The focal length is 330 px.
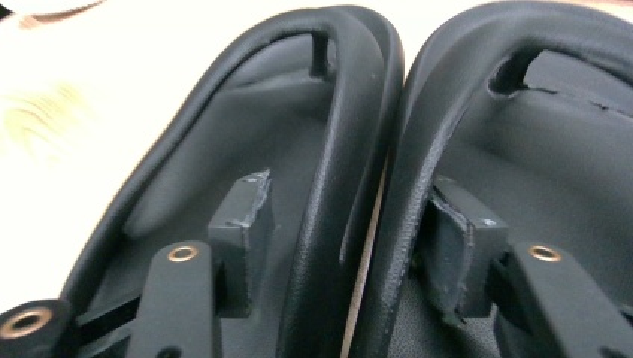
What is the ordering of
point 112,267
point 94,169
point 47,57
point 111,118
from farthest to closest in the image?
point 47,57, point 111,118, point 94,169, point 112,267

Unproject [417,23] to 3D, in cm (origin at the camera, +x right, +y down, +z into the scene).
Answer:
(6.5, -9.9, 20.6)

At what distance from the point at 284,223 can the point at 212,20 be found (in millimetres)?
213

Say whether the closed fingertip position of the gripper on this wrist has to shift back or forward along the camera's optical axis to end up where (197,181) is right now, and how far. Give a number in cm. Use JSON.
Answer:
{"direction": "forward", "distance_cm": 4.9}

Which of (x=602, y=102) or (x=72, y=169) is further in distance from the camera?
(x=72, y=169)

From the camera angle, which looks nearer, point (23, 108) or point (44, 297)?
point (44, 297)

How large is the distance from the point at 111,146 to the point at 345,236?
18.6 cm

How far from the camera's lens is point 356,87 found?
8.6 cm

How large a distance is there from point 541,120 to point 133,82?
254 millimetres

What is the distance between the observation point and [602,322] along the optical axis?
4.8 centimetres

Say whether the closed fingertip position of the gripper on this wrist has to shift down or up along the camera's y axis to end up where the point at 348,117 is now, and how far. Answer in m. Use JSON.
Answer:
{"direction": "up", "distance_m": 0.023}

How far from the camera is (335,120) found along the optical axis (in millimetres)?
85

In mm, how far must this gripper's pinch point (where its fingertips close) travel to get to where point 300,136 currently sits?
57

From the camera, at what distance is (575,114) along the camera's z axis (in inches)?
4.98

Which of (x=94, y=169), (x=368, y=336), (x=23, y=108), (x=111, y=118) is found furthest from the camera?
(x=23, y=108)

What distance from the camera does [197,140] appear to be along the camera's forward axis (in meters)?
0.17

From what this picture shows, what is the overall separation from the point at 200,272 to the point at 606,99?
0.521 ft

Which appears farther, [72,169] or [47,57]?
[47,57]

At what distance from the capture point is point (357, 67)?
89 millimetres

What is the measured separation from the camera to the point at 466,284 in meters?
0.07

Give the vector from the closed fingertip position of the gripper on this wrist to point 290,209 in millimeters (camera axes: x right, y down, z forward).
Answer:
(-19, 6, 16)

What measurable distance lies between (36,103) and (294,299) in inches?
11.42

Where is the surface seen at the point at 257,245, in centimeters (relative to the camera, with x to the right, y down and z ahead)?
(-1.4, 1.6, 7.9)

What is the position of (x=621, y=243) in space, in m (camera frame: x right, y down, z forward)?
(0.090, 0.019, 0.095)

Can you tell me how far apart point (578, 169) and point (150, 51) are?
0.928 ft

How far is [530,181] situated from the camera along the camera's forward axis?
4.52 inches

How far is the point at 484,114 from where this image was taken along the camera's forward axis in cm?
13.8
